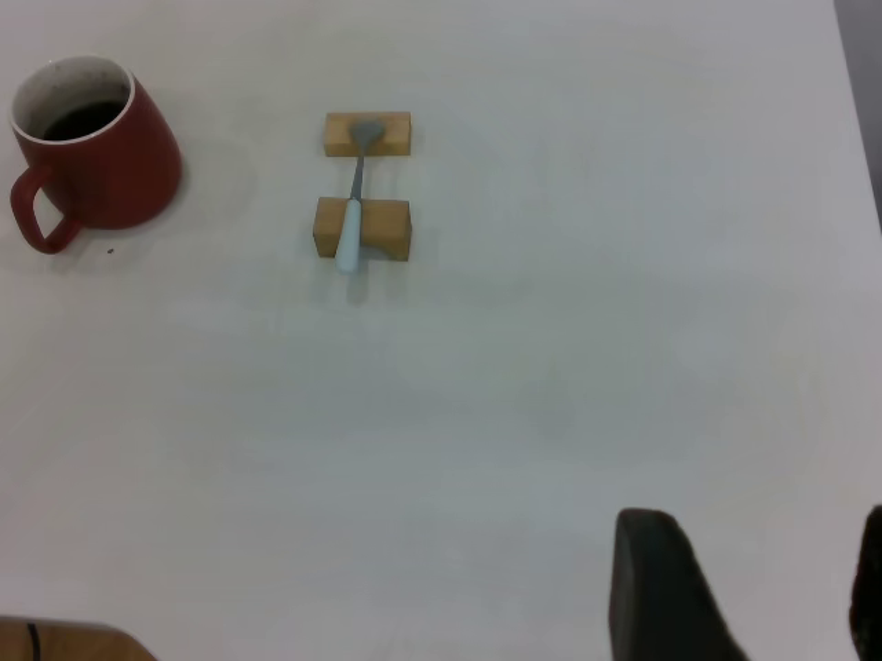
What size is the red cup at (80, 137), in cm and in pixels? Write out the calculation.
Actual size ≈ 11.1 cm
Edge pixels: (54, 62), (112, 227)
Size in the image = √((112 - 54)² + (227 - 62)²) = 175 px
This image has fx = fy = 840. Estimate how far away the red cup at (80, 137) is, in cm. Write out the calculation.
Depth = focal length · actual size / size in the image = 840 · 11.1 / 175 = 53.3 cm
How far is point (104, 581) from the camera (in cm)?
45.5
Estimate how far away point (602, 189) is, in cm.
57.5
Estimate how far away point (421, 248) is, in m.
0.556
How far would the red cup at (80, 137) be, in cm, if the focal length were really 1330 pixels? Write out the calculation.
Depth = focal length · actual size / size in the image = 1330 · 11.1 / 175 = 84.4 cm
